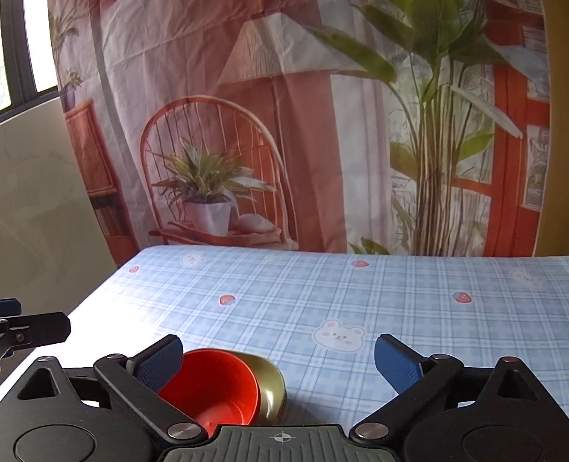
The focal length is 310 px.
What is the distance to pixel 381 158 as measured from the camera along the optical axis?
0.55 meters

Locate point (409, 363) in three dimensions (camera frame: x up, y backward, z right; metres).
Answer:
(-0.044, -0.097, 0.043)

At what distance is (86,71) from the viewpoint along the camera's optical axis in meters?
0.69

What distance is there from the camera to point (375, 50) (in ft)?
1.50

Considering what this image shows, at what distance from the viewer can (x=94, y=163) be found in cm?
85.0

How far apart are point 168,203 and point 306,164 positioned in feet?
1.32

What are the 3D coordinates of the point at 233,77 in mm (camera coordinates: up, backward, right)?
(302, -572, -97)

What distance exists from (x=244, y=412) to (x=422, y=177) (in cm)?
46.9

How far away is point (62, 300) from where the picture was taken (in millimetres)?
1017

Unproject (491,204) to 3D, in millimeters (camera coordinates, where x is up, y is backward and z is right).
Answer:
(55, -482, 365)

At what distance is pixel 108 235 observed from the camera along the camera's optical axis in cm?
99.1

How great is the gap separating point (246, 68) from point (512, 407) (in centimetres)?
62.5

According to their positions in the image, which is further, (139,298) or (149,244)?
(149,244)

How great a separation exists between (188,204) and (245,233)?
0.558 feet

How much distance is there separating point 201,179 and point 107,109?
36.3 centimetres

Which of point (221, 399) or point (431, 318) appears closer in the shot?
point (221, 399)

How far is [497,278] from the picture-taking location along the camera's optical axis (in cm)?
42.1

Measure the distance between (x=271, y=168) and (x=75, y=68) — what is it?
694 millimetres

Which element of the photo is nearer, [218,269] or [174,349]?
[174,349]

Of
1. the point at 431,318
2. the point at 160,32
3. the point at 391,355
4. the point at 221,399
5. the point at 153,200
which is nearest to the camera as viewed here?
the point at 391,355

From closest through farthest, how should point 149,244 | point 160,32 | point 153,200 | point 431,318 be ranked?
point 431,318 → point 160,32 → point 153,200 → point 149,244

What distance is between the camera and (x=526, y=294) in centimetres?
37.1

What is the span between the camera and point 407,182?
0.55m
